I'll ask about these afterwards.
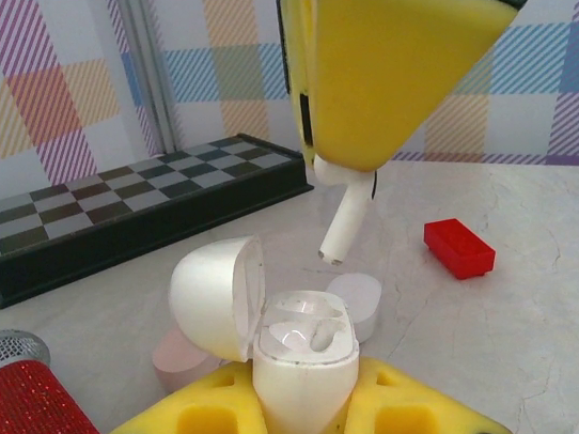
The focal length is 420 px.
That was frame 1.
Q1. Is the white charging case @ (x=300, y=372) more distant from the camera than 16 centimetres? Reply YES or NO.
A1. NO

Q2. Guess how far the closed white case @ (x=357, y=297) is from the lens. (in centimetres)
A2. It's about 29.4 centimetres away.

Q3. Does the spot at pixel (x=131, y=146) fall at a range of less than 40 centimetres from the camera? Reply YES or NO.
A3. NO

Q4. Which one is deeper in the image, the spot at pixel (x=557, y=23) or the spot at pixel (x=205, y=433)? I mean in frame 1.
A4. the spot at pixel (x=557, y=23)

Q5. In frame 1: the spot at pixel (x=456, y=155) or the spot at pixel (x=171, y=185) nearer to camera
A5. The spot at pixel (x=171, y=185) is closest.

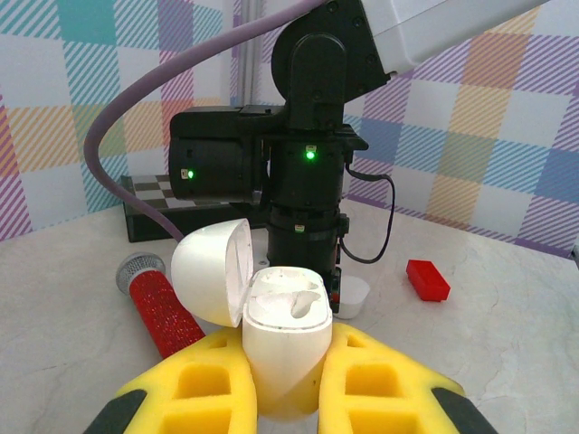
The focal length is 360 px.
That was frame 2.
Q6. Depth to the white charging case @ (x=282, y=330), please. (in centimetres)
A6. About 7.0 centimetres from the camera.

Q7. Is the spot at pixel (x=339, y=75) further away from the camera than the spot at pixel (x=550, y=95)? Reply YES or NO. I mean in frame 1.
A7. NO

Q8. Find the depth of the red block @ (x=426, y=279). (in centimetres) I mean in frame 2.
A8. 44.8 centimetres.

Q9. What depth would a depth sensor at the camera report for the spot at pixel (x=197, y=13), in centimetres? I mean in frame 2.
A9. The camera is 69.2 centimetres from the spot at pixel (x=197, y=13).

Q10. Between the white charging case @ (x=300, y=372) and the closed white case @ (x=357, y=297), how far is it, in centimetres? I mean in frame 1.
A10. ~23.2 centimetres

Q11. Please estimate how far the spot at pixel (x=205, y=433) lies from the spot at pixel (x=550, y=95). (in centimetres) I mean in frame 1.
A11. roughly 66.1 centimetres

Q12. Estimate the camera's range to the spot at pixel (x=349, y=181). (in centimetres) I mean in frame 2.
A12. Roughly 82.9 centimetres.

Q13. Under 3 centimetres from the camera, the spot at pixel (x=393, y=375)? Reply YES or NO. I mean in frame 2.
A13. NO

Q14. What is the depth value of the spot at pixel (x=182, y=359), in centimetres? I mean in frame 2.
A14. Its depth is about 7.1 centimetres.

